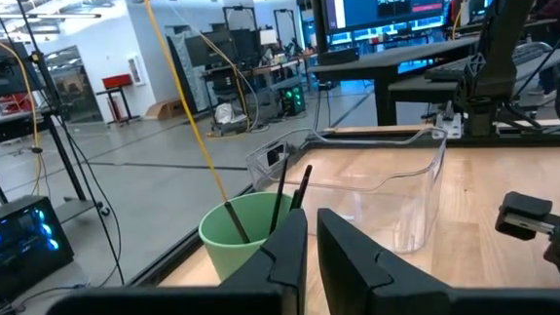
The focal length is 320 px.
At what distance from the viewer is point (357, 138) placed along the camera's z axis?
745 mm

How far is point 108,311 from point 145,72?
22.067ft

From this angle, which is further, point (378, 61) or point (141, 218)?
point (141, 218)

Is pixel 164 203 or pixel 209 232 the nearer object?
pixel 209 232

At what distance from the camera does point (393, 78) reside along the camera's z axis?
1097 mm

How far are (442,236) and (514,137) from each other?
1.100 feet

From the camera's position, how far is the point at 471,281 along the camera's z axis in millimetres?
308

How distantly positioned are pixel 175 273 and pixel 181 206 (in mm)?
2348

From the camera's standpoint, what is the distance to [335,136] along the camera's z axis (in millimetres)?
796

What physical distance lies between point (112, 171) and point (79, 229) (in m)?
1.492

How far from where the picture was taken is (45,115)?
7.758ft

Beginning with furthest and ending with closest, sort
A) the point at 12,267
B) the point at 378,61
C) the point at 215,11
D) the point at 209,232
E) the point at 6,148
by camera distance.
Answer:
1. the point at 215,11
2. the point at 6,148
3. the point at 12,267
4. the point at 378,61
5. the point at 209,232

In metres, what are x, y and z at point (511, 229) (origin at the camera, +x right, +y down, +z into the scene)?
(0.230, 0.072, 0.309)

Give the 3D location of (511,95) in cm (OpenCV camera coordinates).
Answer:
(42.3, -11.4, 57.4)

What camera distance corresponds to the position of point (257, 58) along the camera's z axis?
483.3 centimetres

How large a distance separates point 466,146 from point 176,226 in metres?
2.106

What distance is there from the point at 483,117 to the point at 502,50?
12.8 cm

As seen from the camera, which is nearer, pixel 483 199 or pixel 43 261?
pixel 483 199

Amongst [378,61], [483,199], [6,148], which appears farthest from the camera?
[6,148]

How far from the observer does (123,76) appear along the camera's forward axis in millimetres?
6090

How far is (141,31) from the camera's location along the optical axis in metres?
5.875

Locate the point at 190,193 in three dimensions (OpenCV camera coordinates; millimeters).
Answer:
(-813, 328, 2853)

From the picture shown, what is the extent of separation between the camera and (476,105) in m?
0.601
